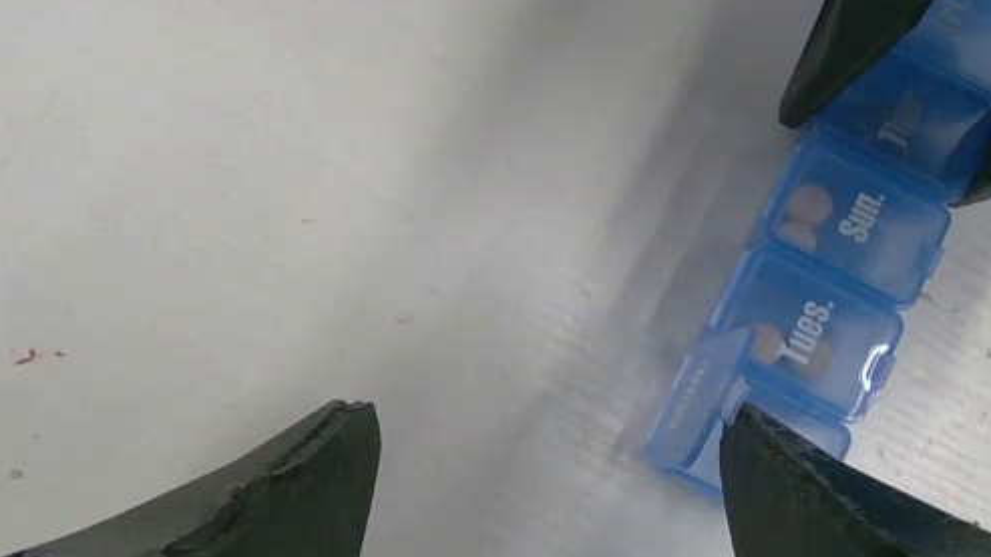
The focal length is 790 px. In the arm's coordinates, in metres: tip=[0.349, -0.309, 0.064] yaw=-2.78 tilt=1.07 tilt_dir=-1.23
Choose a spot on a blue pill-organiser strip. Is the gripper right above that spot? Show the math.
Blue pill-organiser strip: pixel (799, 340)
Spot straight below the gripper: (539, 432)
Error right in the picture ≈ 0.057 m
Error up in the picture ≈ 0.019 m
Picture right, in the arm's axes = (cos(yaw), sin(yaw)) = (cos(-2.78), sin(-2.78)) = (-0.935, -0.354)
Picture up, in the arm's axes = (-sin(yaw), cos(yaw)) = (0.354, -0.935)
Move = error right * picture right + error up * picture up = 0.057 * (-0.935, -0.354) + 0.019 * (0.354, -0.935) = (-0.047, -0.038) m
Goal = tip + move = (0.349, -0.309) + (-0.047, -0.038) = (0.302, -0.347) m
Length of the move = sqrt((-0.047)^2 + (-0.038)^2) = 0.060 m
Lined up (within 0.02 m)? 0.060 >= 0.02, so no
